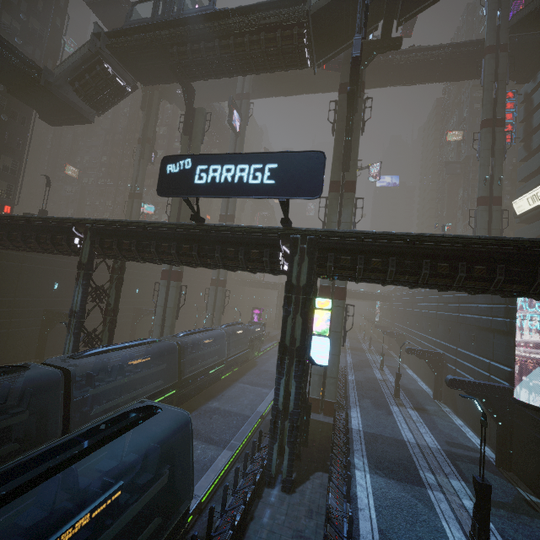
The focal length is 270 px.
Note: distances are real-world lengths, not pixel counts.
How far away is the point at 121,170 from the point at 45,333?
5547 centimetres

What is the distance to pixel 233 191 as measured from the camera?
1175cm

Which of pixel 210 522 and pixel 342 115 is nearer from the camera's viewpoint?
pixel 210 522

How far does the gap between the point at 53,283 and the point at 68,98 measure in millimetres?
19027

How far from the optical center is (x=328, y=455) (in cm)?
1587

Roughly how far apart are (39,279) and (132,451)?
2540cm

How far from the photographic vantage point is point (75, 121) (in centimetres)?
3012

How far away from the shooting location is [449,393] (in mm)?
26703

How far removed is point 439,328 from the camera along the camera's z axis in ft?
102

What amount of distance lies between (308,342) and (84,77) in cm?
3185

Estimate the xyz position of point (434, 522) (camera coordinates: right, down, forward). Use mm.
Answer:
(7104, 10939, 11688)

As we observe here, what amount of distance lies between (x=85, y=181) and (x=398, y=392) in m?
83.3

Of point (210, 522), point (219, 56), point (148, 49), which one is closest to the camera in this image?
point (210, 522)

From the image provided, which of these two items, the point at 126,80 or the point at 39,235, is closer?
the point at 39,235

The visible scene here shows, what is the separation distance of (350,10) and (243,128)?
20.3m

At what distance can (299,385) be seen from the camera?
42.1 feet

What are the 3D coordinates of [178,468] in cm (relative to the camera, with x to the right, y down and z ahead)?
(-296, 643, 874)

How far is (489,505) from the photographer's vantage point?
10.6 metres

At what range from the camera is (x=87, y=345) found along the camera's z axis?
1805 centimetres

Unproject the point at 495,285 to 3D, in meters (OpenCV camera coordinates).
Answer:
(9.25, 0.64, 11.06)

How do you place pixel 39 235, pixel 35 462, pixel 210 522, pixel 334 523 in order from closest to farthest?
1. pixel 35 462
2. pixel 210 522
3. pixel 334 523
4. pixel 39 235

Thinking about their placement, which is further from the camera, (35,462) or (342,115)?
(342,115)

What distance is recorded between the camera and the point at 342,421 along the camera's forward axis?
64.7 ft
